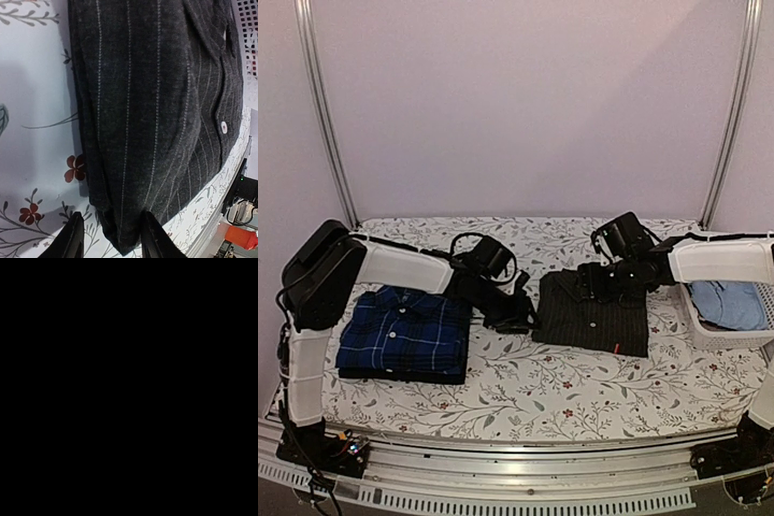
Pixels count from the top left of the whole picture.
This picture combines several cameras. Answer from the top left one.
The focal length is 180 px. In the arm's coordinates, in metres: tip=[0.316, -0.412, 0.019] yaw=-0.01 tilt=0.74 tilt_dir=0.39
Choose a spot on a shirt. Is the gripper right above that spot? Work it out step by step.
Shirt: at (157, 107)
Spot straight below the gripper: (112, 219)
Error right in the picture ≈ 0.008 m
Error up in the picture ≈ 0.062 m
Picture right, in the arm's axes = (cos(yaw), sin(yaw)) = (cos(-0.01), sin(-0.01)) = (1.000, -0.010)
Picture up, in the arm's axes = (-sin(yaw), cos(yaw)) = (0.010, 1.000)
Move = error right × picture right + error up × picture up = 0.008 × (1.000, -0.010) + 0.062 × (0.010, 1.000) = (0.009, 0.062) m
Target = tip + move = (0.316, -0.412) + (0.009, 0.062) = (0.325, -0.350) m
Length of the move = √(0.009² + 0.062²) = 0.063 m
Lined up (within 0.02 m)? 0.063 ≥ 0.02, so no
